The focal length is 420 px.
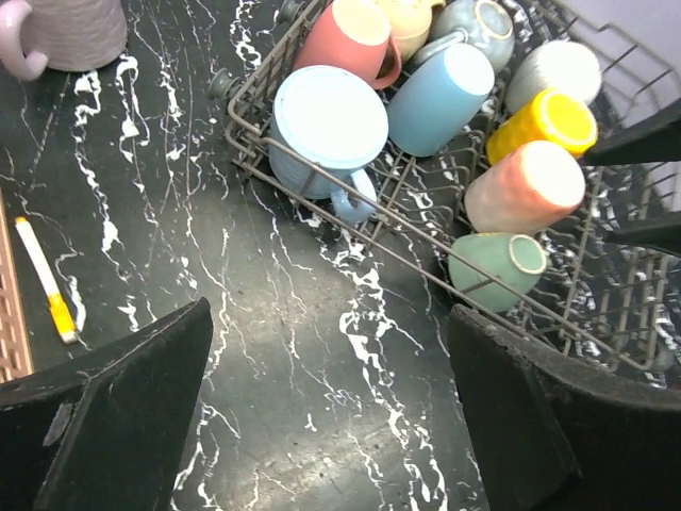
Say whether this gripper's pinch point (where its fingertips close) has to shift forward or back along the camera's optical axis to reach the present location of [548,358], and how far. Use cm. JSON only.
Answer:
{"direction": "back", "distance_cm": 5.6}

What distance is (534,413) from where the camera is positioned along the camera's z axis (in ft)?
0.274

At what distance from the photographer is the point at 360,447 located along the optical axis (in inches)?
14.86

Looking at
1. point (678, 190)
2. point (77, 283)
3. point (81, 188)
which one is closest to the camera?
point (77, 283)

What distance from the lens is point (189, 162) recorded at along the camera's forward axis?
40.9 centimetres

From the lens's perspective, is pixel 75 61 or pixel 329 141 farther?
pixel 75 61

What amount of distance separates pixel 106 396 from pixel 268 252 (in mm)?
326

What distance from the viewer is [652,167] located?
59.3 cm

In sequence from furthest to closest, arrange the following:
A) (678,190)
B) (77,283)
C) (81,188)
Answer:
(678,190), (81,188), (77,283)

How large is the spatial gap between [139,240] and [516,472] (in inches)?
14.17

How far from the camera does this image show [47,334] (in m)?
0.331

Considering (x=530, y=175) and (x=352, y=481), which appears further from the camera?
(x=530, y=175)

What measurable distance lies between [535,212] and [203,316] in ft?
1.182

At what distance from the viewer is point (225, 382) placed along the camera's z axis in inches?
14.19

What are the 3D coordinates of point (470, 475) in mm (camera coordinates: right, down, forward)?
(134, 210, 400)

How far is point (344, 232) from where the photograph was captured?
1.433ft

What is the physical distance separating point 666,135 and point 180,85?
1.374ft

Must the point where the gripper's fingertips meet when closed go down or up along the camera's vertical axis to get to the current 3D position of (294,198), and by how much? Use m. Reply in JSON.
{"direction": "up", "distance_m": 0.075}

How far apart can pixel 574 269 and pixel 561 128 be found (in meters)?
0.179

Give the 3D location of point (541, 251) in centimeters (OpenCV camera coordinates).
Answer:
(20.4, -0.7, 40.6)

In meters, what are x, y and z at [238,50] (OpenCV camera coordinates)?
(-0.105, -0.233, 0.464)

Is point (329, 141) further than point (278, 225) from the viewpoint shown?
No

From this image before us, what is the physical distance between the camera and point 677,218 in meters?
0.234

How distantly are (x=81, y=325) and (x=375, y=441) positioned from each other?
10.80 inches

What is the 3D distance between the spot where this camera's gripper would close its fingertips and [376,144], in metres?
0.246

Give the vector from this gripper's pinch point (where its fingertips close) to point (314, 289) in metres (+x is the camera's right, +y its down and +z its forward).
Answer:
(-0.016, 0.011, 0.259)

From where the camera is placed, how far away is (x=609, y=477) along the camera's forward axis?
6.3cm
